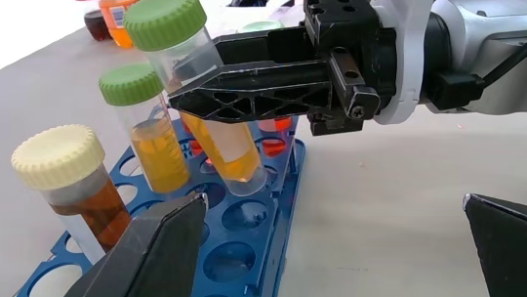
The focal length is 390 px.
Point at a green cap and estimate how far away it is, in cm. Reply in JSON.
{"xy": [170, 16], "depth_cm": 15.6}
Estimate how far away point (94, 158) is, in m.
0.169
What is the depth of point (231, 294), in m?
0.182
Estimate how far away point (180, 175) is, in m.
0.251
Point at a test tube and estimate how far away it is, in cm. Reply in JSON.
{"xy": [131, 88], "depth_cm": 20.0}
